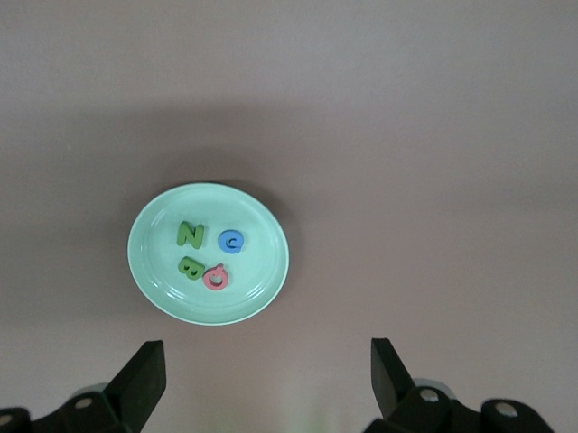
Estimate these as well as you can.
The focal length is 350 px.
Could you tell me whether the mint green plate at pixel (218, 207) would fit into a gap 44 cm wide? yep
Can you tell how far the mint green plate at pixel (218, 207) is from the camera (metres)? 0.432
